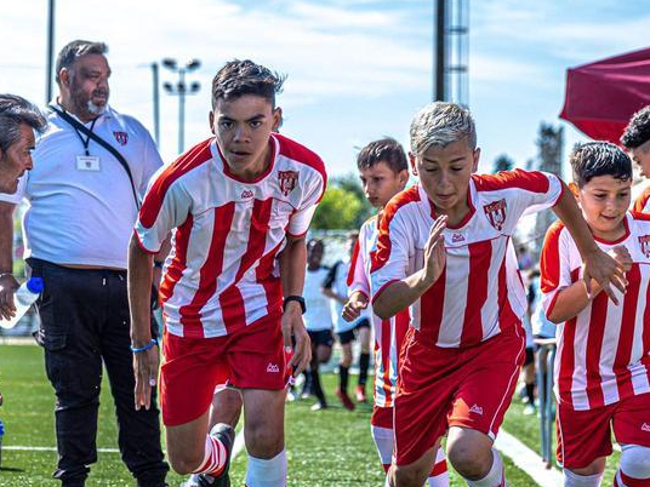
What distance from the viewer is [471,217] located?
180 inches

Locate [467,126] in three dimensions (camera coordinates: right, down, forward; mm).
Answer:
(497, -410, 4433)

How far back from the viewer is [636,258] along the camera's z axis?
5.10m

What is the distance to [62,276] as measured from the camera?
6.17 m

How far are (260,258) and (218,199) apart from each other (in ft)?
0.97

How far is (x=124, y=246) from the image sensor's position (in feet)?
20.6

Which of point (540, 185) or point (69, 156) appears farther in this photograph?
point (69, 156)

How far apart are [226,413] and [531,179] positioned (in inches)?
69.2

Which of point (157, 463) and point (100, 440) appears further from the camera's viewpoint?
point (100, 440)

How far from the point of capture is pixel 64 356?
6.20 meters

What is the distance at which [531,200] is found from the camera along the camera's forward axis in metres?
4.60

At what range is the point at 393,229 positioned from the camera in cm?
452

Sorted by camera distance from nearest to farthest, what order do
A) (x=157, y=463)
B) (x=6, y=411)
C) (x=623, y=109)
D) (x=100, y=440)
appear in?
(x=157, y=463) → (x=623, y=109) → (x=100, y=440) → (x=6, y=411)

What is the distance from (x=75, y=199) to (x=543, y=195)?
8.40 ft

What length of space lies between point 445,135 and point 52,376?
2.81 meters

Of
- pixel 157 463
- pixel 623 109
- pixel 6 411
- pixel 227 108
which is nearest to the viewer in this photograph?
pixel 227 108

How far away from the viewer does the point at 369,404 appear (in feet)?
50.4

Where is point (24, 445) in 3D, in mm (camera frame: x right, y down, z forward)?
(-2232, 1501, 9314)

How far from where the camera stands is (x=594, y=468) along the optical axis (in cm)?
499

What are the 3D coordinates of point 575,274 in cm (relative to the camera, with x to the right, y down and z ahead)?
(99, 12, 508)

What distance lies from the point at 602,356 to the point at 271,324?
53.4 inches

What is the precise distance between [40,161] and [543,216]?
6035mm

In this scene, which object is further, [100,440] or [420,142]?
[100,440]
